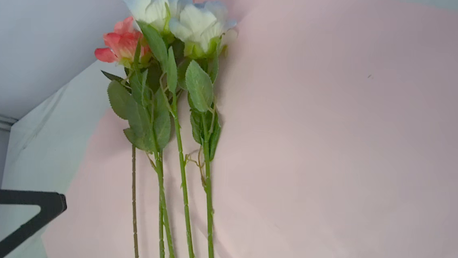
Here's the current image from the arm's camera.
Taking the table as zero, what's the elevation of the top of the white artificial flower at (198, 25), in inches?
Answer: Approximately 2.5 in.
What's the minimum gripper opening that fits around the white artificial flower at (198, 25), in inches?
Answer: Approximately 2.3 in.
